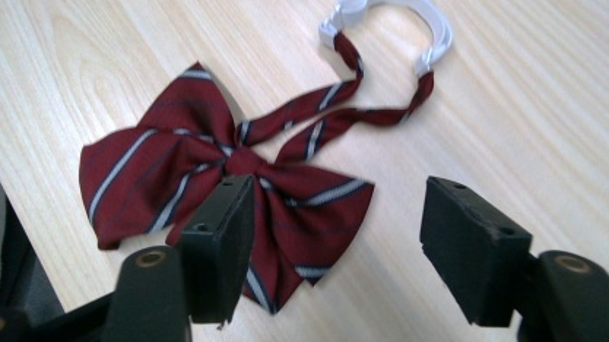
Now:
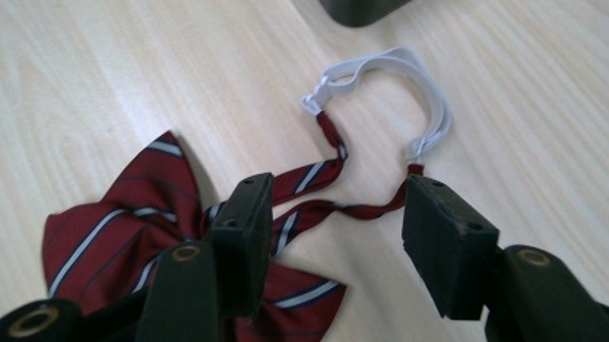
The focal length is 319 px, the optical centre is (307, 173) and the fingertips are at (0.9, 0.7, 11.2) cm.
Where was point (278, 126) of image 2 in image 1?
[297, 55]
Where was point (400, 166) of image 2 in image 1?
[411, 81]
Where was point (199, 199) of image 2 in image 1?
[231, 117]
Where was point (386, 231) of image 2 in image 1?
[404, 138]
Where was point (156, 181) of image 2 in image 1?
[187, 107]
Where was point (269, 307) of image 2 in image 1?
[300, 209]
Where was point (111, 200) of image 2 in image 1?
[144, 125]
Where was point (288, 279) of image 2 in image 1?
[319, 178]
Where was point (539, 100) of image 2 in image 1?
[525, 20]
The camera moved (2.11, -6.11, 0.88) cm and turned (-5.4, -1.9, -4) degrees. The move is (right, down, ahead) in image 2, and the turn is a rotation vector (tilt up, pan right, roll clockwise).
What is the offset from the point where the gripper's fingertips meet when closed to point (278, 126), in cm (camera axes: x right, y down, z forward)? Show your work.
Match in image 1: (297, 55)
Lens distortion: small
Corrected for the turn = (297, 55) rotated by (5.4, 1.9, 4) degrees = (317, 19)
Disparity in y = 19 - 126 = -107 px
Pixels from centre = 19 - 173 = -154 px
Depth = (focal length · move down - pixels from centre · move ahead) / disparity = (319 · (-6.11) - (-154) · 0.88) / (-107) = (-1949.09 - (-135.52)) / (-107) = -1813.57 / (-107) = 16.9 cm
Right of the camera = (x - centre x) · depth / focal length = (278 - 307) · 16.9 / 319 = -1.5 cm
Down from the camera = (y - centre y) · depth / focal length = (126 - 173) · 16.9 / 319 = -2.5 cm
From the fingertips = (right, down, depth) - fingertips = (-1.5, -2.5, 16.9) - (0.9, 0.7, 11.2) = (-2.4, -3.2, 5.7) cm
If I closed now, would that point be between the fingertips? no
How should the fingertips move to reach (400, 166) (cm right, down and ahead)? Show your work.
Match in image 1: (411, 81)
Lens distortion: small
Corrected for the turn = (411, 81) rotated by (5.4, 1.9, 4) degrees = (434, 54)
Disparity in y = 54 - 166 = -112 px
Pixels from centre = 54 - 173 = -119 px
Depth = (focal length · move down - pixels from centre · move ahead) / disparity = (319 · (-6.11) - (-119) · 0.88) / (-112) = (-1949.09 - (-104.72)) / (-112) = -1844.37 / (-112) = 16.5 cm
Right of the camera = (x - centre x) · depth / focal length = (400 - 307) · 16.5 / 319 = 4.8 cm
Down from the camera = (y - centre y) · depth / focal length = (166 - 173) · 16.5 / 319 = -0.4 cm
From the fingertips = (right, down, depth) - fingertips = (4.8, -0.4, 16.5) - (0.9, 0.7, 11.2) = (3.9, -1.1, 5.3) cm
If I closed now, would that point be between the fingertips? no
